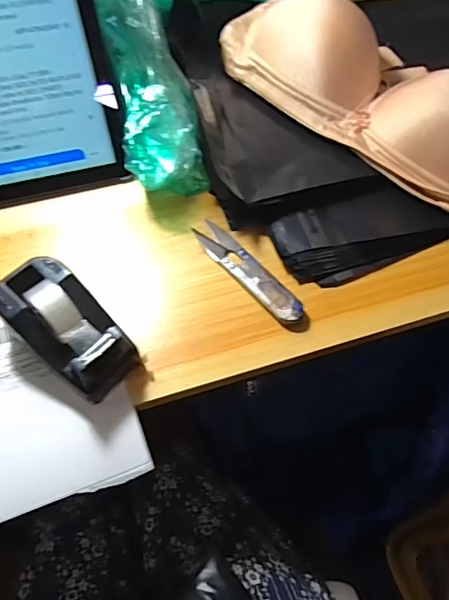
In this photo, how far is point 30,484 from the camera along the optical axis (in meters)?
0.322

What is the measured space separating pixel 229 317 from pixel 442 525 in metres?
0.444

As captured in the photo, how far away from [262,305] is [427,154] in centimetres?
19.2

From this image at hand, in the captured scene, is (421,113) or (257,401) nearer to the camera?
(421,113)

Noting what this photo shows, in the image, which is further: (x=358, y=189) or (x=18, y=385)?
(x=358, y=189)

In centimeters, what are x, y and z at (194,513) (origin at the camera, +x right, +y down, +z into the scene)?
(-2.9, 20.7, 46.7)

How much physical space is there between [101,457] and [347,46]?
0.394 m

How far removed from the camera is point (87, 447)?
33.4 cm

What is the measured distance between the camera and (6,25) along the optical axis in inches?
14.33

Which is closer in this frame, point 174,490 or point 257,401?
point 174,490

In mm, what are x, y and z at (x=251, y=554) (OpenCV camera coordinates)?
(26, 238, 448)

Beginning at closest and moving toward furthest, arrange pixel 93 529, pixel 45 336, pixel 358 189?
pixel 45 336
pixel 358 189
pixel 93 529

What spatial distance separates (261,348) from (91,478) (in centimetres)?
14.9

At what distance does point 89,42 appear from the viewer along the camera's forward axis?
0.384 m

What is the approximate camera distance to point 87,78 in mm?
393

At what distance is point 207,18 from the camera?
1.504 ft

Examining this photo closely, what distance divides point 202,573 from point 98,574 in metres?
0.115

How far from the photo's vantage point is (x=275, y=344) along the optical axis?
366 millimetres

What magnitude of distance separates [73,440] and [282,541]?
263mm

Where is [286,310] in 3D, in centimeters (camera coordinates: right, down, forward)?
(4.8, 0.8, 37.4)

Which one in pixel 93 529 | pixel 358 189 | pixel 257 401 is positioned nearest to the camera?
pixel 358 189

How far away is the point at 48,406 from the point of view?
1.126 ft

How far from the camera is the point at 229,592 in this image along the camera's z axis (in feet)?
1.264
